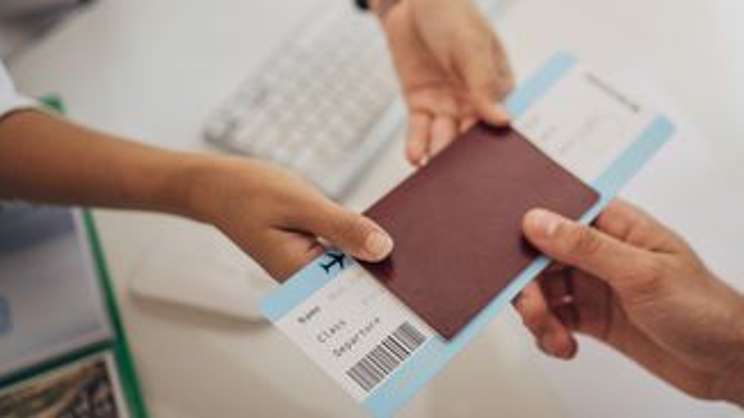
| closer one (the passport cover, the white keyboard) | The passport cover |
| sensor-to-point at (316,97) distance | 1.000 meters |
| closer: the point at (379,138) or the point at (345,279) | The point at (345,279) |
